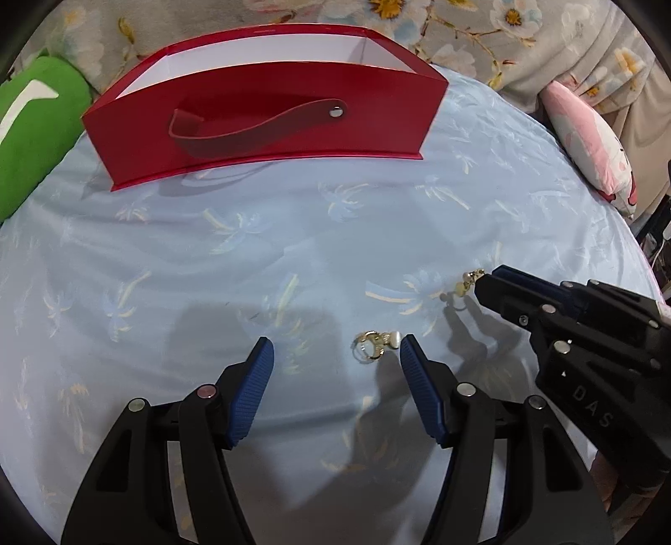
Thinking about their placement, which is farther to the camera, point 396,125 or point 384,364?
point 396,125

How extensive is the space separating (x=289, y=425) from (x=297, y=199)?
0.149m

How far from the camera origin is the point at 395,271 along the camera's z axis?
0.159 meters

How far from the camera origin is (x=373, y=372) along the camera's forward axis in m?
0.124

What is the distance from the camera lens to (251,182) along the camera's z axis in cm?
19.1

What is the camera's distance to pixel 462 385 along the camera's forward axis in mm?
75

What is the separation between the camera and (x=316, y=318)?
0.137 metres

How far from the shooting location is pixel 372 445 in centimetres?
10.3

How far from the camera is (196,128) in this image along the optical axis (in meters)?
0.155

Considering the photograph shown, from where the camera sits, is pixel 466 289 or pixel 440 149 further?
pixel 440 149

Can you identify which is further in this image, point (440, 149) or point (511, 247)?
point (440, 149)

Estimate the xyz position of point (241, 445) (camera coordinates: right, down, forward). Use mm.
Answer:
(-44, 82, 96)

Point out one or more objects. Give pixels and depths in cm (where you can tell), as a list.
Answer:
- pink plush pillow (591, 142)
- earring (469, 282): 14.3 cm
- open red box (268, 125): 15.8 cm
- pearl (375, 342): 13.3 cm

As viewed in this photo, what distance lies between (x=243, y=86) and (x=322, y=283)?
154 millimetres

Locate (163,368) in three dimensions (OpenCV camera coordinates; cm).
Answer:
(-9.2, 5.2, 10.9)

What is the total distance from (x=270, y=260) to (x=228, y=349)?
0.059 m

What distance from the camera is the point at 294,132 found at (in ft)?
0.613

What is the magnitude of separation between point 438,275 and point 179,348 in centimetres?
16.4
